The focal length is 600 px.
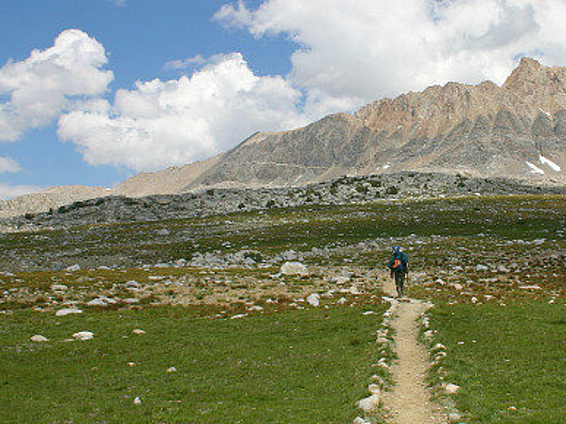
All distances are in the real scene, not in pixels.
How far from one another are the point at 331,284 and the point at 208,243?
1317 inches

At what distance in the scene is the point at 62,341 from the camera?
28812 millimetres

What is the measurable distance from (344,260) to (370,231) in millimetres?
22231

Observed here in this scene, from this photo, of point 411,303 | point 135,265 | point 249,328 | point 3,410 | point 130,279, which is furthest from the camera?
point 135,265

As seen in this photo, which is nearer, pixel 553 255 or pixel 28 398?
pixel 28 398

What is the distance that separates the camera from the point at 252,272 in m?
49.5

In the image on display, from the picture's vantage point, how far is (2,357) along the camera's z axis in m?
26.7

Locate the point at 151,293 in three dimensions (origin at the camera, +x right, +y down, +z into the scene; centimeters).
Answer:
(-807, 523, 4036)

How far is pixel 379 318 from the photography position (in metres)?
32.9

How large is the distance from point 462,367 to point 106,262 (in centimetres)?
4991

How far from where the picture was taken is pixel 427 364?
23.9 metres

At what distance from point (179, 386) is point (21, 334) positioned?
11249 mm

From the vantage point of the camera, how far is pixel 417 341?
2804 cm

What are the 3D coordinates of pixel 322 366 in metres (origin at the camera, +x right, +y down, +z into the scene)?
(1.70, 6.34, 24.52)

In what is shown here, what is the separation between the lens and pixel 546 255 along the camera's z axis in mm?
51382

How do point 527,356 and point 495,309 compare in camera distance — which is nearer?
point 527,356

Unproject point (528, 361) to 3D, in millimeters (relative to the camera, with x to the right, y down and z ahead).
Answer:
(9683, 5985, 22245)

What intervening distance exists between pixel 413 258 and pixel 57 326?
3268cm

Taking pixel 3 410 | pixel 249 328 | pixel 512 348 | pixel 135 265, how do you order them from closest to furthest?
pixel 3 410 < pixel 512 348 < pixel 249 328 < pixel 135 265

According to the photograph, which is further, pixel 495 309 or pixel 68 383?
pixel 495 309

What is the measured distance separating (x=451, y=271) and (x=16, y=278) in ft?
106

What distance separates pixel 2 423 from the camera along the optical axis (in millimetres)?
19247

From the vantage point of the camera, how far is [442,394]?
19622 millimetres
